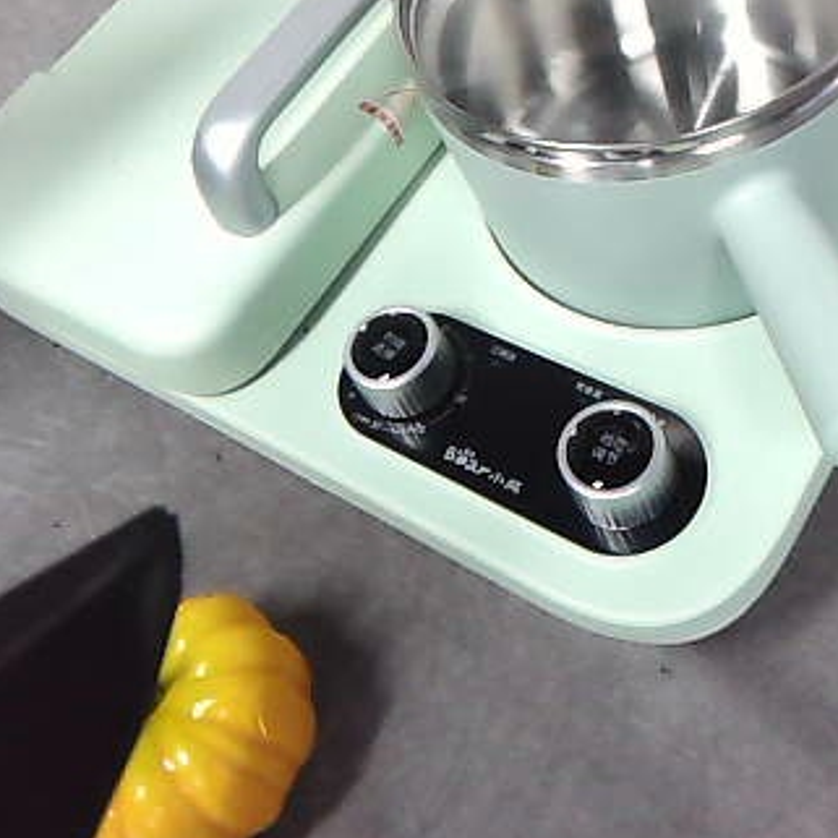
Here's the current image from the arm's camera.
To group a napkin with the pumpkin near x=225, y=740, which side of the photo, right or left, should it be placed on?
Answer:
Left.
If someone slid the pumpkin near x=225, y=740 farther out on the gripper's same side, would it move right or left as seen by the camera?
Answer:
Left.
